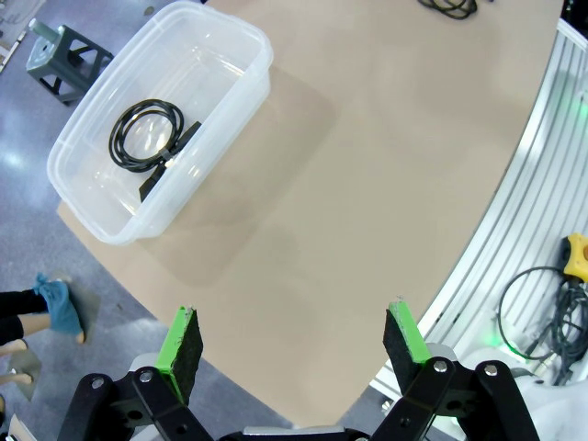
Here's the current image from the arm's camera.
Give the depth of the surface at (530, 96) relative to the camera.
=> approx. 16.7 inches
Please report the distance between the lens and the bin at (243, 38).
=> approx. 15.3 inches
Which is closer to where the photo was taken from, the surface at (346, 383) or the surface at (504, 207)?
=> the surface at (346, 383)
Is the surface at (39, 130) nearer to the camera than the surface at (239, 273), or the other way round?
=> the surface at (239, 273)
Estimate how far from the lens the surface at (434, 229) is.
=> approx. 16.8 inches
